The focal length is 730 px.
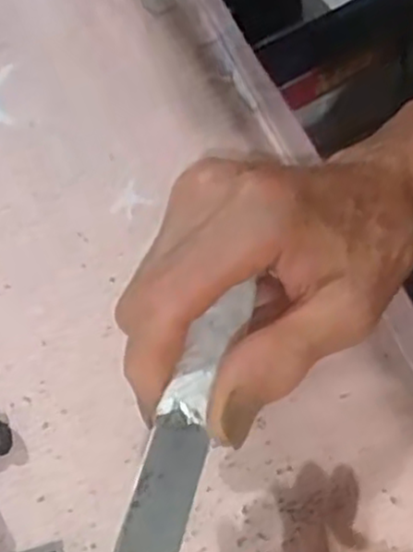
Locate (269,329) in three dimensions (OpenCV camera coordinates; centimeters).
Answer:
(2.0, 1.7, 22.9)

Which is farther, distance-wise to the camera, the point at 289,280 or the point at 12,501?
the point at 12,501

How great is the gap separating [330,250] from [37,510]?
14.6 centimetres

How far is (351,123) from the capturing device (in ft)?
1.989

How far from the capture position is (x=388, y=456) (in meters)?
0.259

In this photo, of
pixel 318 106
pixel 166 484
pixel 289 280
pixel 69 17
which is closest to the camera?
pixel 166 484

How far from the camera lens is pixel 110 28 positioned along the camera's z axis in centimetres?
33.9

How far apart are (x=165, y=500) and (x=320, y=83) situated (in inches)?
17.16

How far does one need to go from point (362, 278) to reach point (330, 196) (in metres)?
0.029

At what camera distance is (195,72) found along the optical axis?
0.330m

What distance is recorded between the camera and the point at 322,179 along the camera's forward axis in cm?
24.3

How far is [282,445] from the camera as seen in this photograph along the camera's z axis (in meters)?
0.267

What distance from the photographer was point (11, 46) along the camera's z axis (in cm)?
34.6

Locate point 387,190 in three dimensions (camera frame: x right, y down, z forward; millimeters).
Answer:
(63, -29, 253)

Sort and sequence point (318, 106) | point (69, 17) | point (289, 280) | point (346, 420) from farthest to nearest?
point (318, 106) > point (69, 17) > point (346, 420) > point (289, 280)

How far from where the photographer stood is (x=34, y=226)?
31.5 cm

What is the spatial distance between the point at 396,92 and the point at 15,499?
44.7 centimetres

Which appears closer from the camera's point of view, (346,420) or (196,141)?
(346,420)

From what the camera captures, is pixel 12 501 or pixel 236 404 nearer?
pixel 236 404

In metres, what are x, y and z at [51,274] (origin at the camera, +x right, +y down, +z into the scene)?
(-0.060, 0.001, 0.307)

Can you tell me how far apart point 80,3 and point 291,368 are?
0.204 metres

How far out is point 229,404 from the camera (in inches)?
8.55

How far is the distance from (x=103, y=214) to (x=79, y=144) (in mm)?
33
